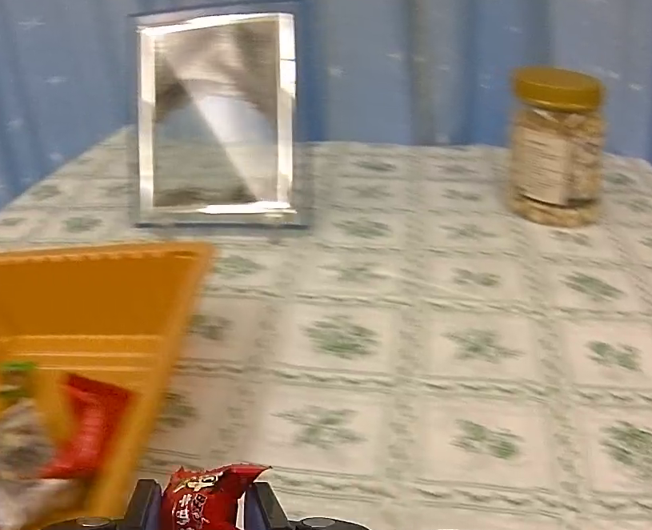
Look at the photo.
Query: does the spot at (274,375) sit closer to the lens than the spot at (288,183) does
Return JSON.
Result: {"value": true}
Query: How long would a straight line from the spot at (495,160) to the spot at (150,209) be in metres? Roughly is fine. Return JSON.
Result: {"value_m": 0.42}
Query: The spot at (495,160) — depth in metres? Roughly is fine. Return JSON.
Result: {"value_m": 0.73}
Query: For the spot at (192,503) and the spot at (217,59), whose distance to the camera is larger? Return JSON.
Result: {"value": "spot at (217,59)"}
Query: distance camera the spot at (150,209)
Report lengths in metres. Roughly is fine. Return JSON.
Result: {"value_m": 0.56}
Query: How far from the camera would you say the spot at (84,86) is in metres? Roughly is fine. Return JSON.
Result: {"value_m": 0.86}
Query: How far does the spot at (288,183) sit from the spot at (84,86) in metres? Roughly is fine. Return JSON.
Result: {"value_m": 0.51}
